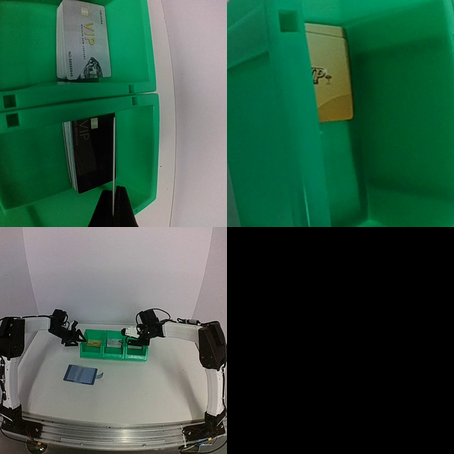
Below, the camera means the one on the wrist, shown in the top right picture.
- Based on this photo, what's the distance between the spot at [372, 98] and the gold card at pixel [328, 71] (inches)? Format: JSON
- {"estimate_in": 1.4}
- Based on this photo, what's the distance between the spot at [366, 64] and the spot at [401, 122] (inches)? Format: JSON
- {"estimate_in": 1.8}
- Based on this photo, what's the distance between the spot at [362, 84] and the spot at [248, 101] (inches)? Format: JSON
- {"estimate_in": 4.1}
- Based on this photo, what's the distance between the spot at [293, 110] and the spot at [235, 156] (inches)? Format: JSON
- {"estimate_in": 2.7}
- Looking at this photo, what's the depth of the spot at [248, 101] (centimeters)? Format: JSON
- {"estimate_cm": 10.8}
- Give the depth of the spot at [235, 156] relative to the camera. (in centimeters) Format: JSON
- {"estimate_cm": 13.1}
